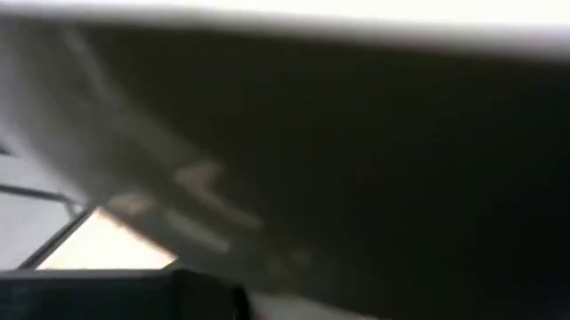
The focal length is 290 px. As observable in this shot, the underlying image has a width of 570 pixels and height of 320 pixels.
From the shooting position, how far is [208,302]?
4.4cm

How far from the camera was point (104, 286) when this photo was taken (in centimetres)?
3.4

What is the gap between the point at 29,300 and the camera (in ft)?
0.113

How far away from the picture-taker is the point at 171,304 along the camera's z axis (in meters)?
0.034

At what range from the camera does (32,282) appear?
0.034 metres

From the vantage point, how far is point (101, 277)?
0.034 metres

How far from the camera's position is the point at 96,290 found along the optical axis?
34 millimetres

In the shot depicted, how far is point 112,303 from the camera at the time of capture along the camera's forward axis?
3.5cm

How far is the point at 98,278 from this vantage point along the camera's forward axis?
0.034 meters
